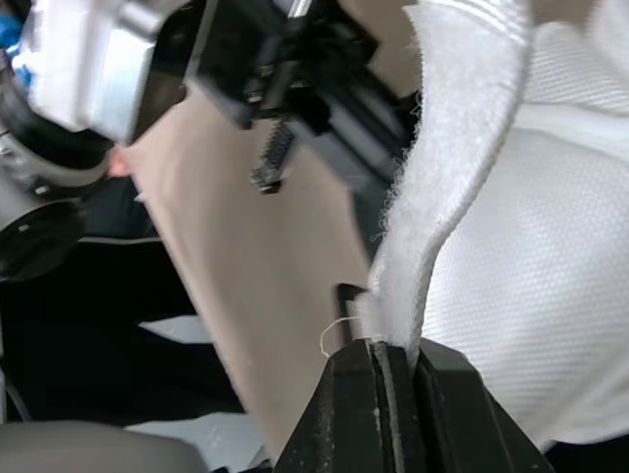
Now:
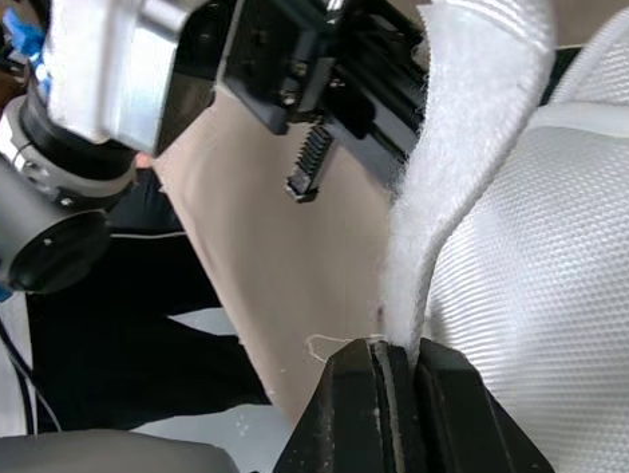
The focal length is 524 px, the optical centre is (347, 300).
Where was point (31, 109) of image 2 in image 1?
[7, 100]
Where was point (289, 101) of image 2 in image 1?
[254, 99]
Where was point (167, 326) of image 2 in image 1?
[140, 334]
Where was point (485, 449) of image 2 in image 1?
on the gripper
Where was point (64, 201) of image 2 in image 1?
[39, 190]
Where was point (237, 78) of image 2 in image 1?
[207, 76]
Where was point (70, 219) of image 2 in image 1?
[44, 207]
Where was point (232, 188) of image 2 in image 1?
[206, 186]
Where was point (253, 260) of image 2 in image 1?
[225, 255]
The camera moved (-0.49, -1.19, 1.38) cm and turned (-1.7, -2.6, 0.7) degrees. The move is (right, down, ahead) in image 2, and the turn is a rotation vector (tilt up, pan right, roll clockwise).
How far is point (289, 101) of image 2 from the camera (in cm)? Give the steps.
In image 1: (254, 99)
Lens distortion: small
Without the rotation = (254, 99) rotated by (1.7, 2.6, -0.7) degrees = (275, 83)
Parallax in y = 83 - 101 = -18 px
Pixels from centre = 83 - 300 = -217 px
Depth = (focal length * move down - pixels from centre * move ahead) / parallax = (524 * (-1.19) - (-217) * 1.38) / (-18) = (-623.56 - (-299.46)) / (-18) = -324.1 / (-18) = 18.0 cm
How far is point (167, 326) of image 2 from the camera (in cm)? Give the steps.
In image 1: (140, 334)
Lens distortion: small
Without the rotation = (140, 334) rotated by (1.7, 2.6, -0.7) degrees = (168, 320)
Parallax in y = 320 - 326 = -6 px, too small to triangulate
Depth by eye ≈ 85.0 cm
